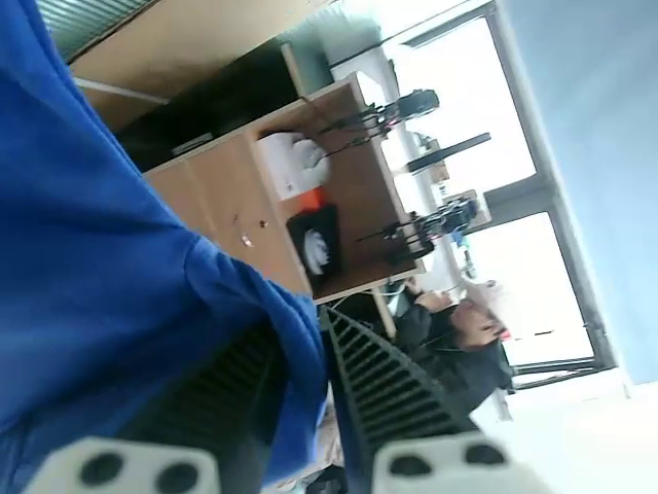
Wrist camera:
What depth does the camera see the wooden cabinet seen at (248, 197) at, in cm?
125.4 centimetres.

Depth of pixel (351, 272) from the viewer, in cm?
The camera is 136.9 centimetres from pixel (351, 272).

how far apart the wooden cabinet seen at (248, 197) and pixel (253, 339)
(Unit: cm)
About 117.1 centimetres, straight-line.

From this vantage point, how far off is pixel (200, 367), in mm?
Estimated at 102 millimetres.

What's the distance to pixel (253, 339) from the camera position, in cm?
Looks like 11.5 centimetres.

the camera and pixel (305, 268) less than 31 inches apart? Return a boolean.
False

